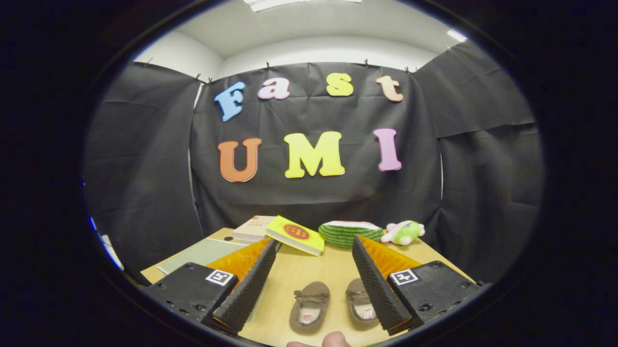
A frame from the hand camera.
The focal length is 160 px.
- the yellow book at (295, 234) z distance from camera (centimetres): 65.1
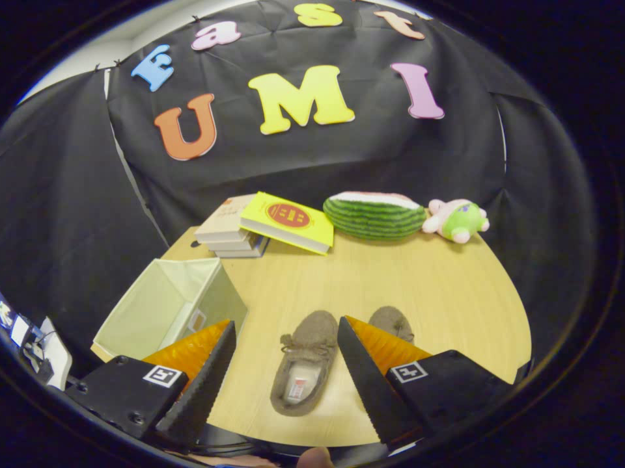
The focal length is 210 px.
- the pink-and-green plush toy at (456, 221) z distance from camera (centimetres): 50.1
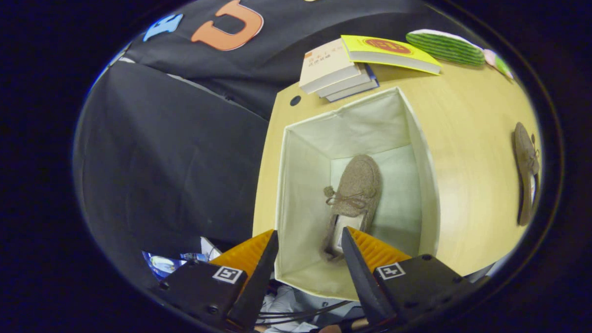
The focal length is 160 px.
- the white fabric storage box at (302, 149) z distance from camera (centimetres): 28.3
